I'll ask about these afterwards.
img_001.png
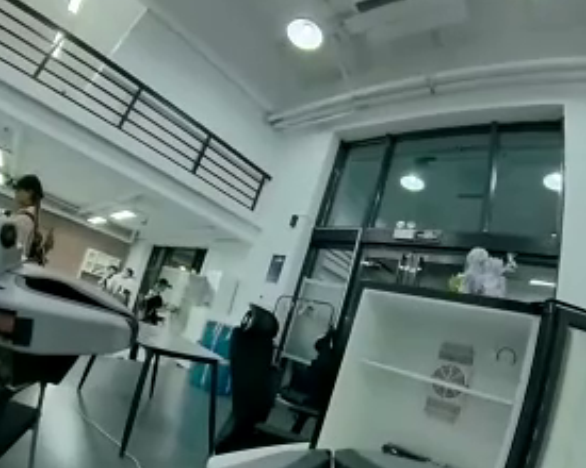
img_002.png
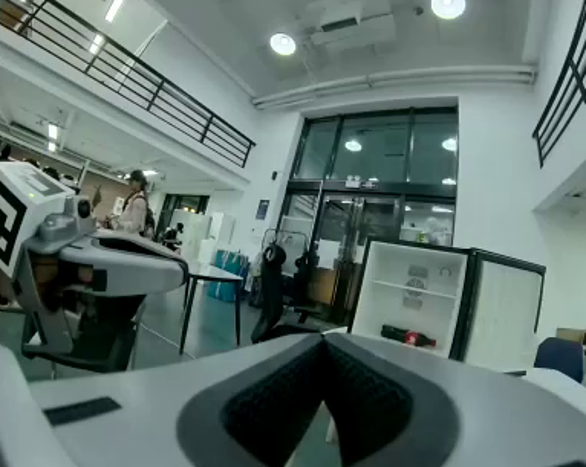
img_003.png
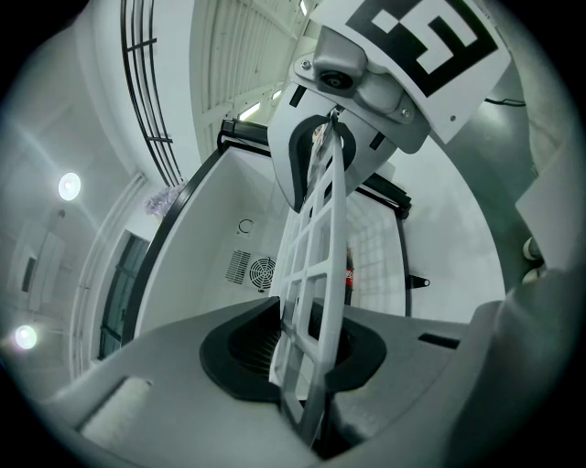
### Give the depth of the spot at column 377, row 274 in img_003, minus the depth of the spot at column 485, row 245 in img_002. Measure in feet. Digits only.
-7.7

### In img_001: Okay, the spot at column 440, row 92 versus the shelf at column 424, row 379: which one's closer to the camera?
shelf at column 424, row 379

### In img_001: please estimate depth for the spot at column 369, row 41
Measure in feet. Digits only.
14.6

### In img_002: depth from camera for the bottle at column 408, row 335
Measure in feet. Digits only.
2.9

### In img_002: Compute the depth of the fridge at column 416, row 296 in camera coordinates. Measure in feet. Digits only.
3.1

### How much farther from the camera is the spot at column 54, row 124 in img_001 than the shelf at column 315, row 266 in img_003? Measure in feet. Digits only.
12.0

